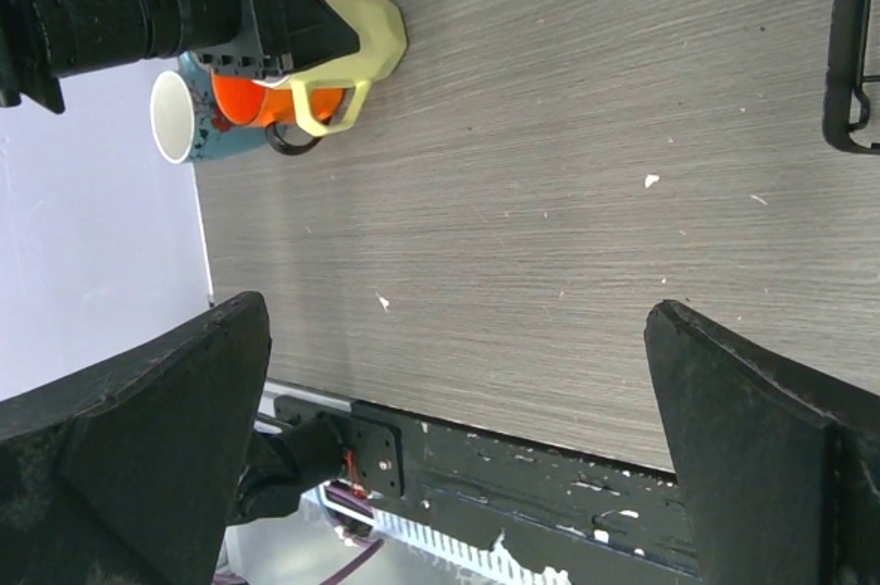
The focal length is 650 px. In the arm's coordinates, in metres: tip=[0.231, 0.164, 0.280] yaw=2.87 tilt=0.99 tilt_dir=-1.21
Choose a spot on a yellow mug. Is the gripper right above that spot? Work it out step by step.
Yellow mug: at (356, 2)
Spot straight below the gripper: (791, 217)
Offset right in the picture: about -0.285 m
Offset up in the picture: about 0.144 m
Picture right, in the arm's axes = (cos(yaw), sin(yaw)) = (cos(2.87), sin(2.87)) = (-0.963, 0.268)
Picture up, in the arm's axes = (-sin(yaw), cos(yaw)) = (-0.268, -0.963)
Move = offset right * picture right + offset up * picture up = -0.285 * (-0.963, 0.268) + 0.144 * (-0.268, -0.963) = (0.236, -0.215) m
Target = tip + move = (0.231, 0.164) + (0.236, -0.215) = (0.467, -0.051) m
Distance to move = sqrt(0.236^2 + (-0.215)^2) = 0.319 m
Lined up (within 0.02 m)? 0.319 >= 0.02, so no
